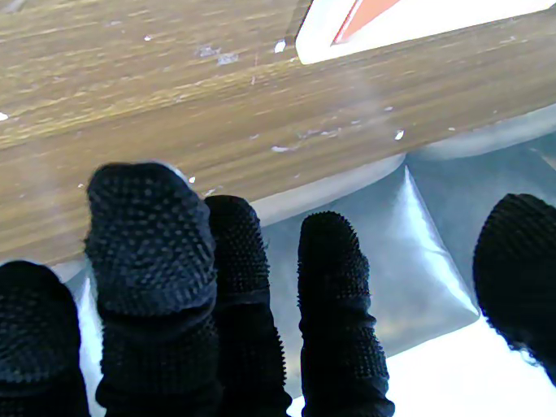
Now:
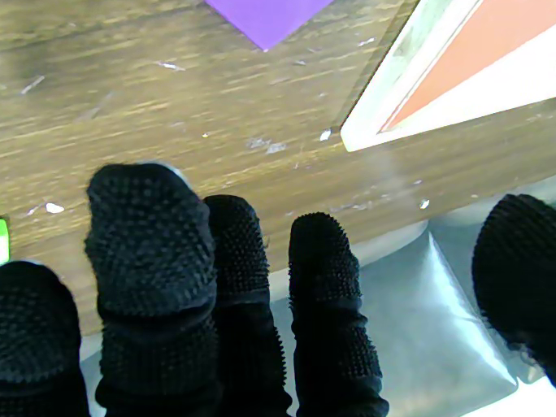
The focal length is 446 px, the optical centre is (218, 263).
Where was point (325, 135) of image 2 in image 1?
[280, 46]
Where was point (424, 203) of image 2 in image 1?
[399, 134]
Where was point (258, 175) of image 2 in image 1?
[213, 90]
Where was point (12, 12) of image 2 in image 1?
out of view
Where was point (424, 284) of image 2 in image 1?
[397, 217]
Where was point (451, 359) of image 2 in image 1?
[417, 290]
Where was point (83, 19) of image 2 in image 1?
out of view
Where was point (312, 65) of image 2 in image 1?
out of view
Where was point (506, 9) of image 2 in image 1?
out of view
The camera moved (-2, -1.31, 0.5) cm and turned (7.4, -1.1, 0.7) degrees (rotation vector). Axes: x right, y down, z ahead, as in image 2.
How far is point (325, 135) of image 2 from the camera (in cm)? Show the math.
Match in image 1: (280, 46)
Lens distortion: small
Corrected for the turn = (280, 46) rotated by (-7.4, 1.1, -0.7) degrees = (283, 112)
Parallax in x = 283 − 325 = -42 px
Pixels from centre = 283 − 218 = 65 px
Depth = (focal length × move right − pixels from centre × move ahead) / parallax = (446 × (-2) − 65 × 0.5) / (-42) = (-892 − 32.5) / (-42) = -924.5 / (-42) = 22.0 cm
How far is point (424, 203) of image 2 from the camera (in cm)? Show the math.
Match in image 1: (399, 134)
Lens distortion: small
Corrected for the turn = (399, 134) rotated by (-7.4, 1.1, -0.7) degrees = (402, 192)
Parallax in x = 402 − 424 = -22 px
Pixels from centre = 402 − 218 = 184 px
Depth = (focal length × move right − pixels from centre × move ahead) / parallax = (446 × (-2) − 184 × 0.5) / (-22) = (-892 − 92) / (-22) = -984 / (-22) = 44.7 cm
